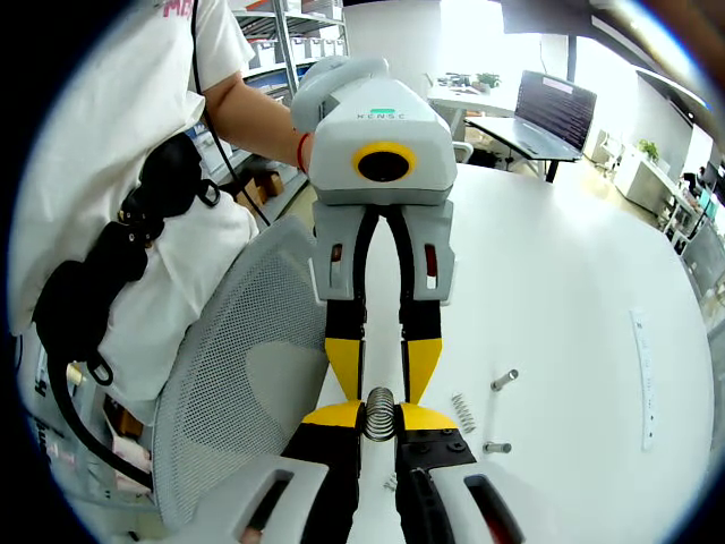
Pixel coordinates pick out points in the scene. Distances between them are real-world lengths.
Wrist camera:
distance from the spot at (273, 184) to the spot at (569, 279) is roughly 184.3cm
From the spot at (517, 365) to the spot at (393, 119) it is 32.4cm.
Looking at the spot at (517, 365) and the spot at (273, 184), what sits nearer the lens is the spot at (517, 365).
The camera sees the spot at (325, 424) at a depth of 7.9cm.
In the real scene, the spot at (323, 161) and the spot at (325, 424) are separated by 10.8cm, point to point.
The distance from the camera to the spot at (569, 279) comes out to 34.3cm.
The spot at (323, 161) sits 9.2cm from the camera.
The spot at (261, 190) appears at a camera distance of 155.5cm.
